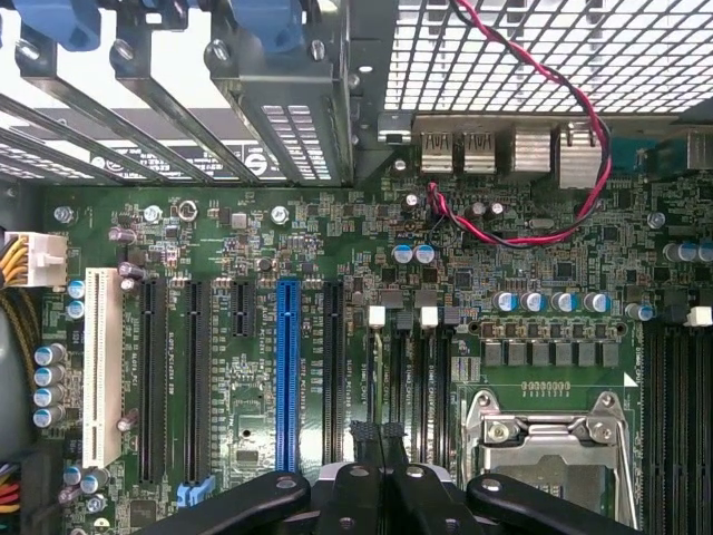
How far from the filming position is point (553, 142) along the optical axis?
0.176 m

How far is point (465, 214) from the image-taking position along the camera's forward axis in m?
0.201

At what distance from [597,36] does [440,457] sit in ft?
0.562

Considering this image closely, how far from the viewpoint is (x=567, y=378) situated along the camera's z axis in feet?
0.660

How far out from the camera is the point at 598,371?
0.660ft

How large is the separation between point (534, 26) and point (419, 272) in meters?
0.114

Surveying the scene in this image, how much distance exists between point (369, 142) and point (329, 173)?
0.026 meters

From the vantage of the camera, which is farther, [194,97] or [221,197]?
[221,197]

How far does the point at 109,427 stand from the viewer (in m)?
0.193

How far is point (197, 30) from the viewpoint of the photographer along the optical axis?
0.093 m

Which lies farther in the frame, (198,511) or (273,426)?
(273,426)

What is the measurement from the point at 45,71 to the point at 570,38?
0.417 feet

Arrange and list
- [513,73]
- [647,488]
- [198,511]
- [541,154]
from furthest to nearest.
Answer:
[647,488], [541,154], [513,73], [198,511]

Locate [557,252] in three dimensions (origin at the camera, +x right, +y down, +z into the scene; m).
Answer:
(0.094, -0.009, 0.202)

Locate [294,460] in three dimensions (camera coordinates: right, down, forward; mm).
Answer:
(-27, 85, 196)

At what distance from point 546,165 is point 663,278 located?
0.279 feet

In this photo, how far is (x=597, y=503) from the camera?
0.198 m

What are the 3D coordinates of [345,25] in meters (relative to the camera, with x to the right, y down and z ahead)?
(-0.002, -0.055, 0.096)

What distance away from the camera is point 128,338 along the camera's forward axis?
0.667 feet

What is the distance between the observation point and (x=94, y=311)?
190 mm

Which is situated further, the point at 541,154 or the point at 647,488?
the point at 647,488

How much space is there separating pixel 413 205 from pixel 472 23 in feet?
0.340

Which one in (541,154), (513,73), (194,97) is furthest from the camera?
(541,154)
